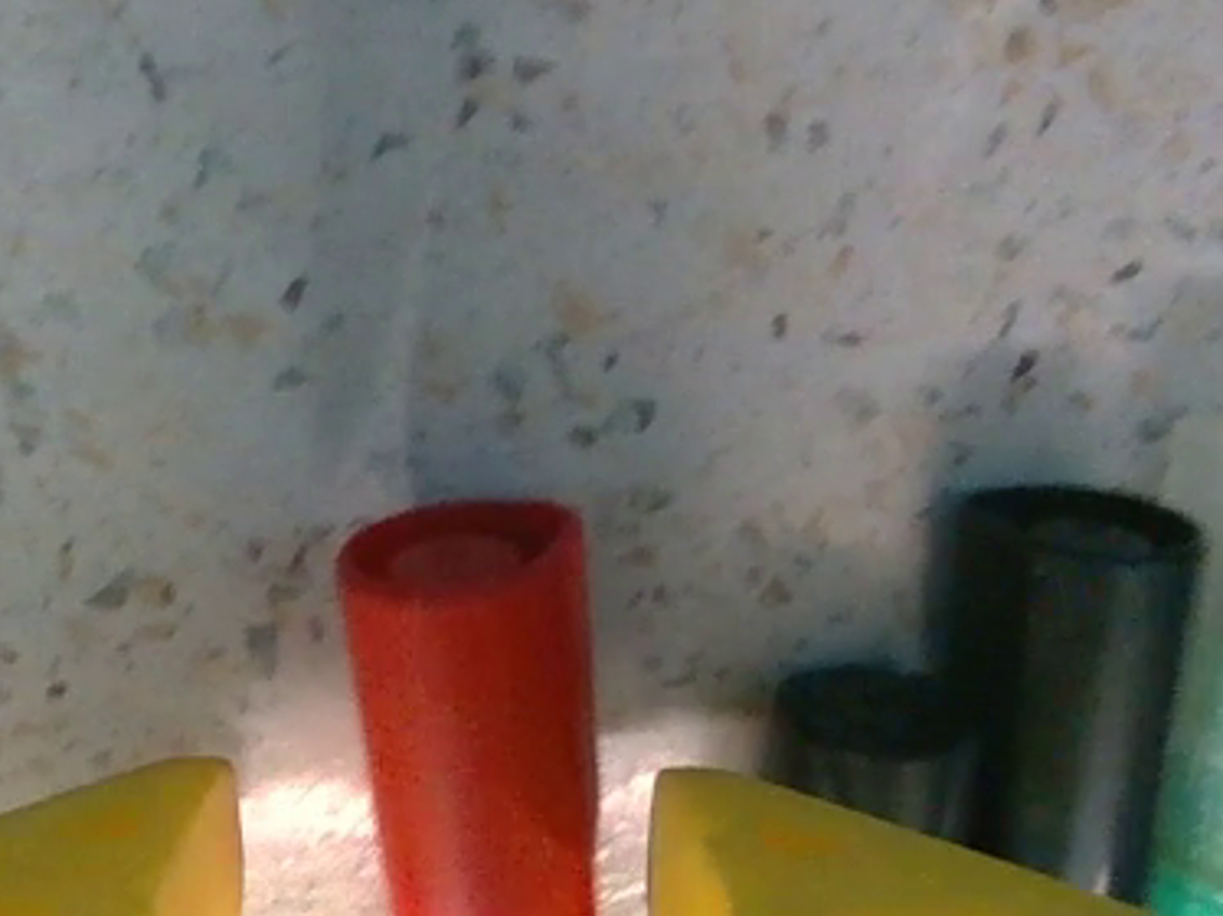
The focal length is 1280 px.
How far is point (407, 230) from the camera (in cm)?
9.0
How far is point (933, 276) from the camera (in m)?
0.096
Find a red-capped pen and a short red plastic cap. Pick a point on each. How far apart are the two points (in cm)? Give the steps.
Red-capped pen: at (465, 862), depth ≈ 8.7 cm
Short red plastic cap: at (465, 796), depth ≈ 8.6 cm
Offset across the image ≈ 0.5 cm
Depth offset = 8.7 - 8.6 = 0.1 cm
Total distance = √(offset across the image² + depth offset²) = √(0.5² + 0.1²) = 0.5 cm
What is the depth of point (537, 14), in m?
0.088
